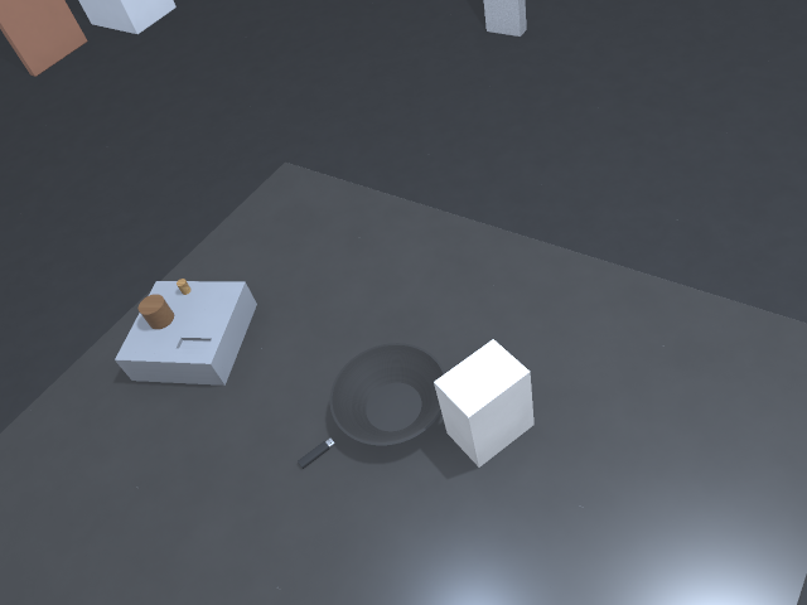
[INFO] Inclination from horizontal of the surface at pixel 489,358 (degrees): 0
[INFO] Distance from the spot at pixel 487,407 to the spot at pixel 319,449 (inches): 7.8
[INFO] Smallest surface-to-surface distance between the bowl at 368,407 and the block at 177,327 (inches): 5.7
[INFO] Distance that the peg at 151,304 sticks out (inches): 1.1
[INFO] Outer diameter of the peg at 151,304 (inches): 1.2
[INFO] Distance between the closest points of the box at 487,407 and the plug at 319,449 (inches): 4.6
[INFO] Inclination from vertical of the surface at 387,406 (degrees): 90
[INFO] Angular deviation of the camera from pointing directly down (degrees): 42
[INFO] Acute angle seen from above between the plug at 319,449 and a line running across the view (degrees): 37
